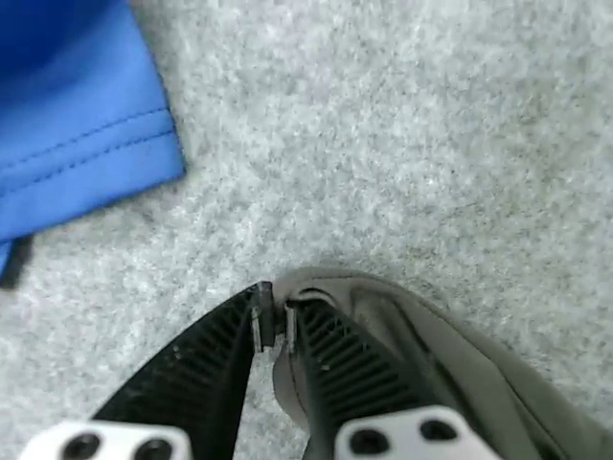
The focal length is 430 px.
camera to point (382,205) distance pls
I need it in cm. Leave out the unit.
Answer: 13.5
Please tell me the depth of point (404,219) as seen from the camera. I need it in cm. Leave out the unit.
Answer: 13.5
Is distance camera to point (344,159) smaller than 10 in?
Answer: Yes.
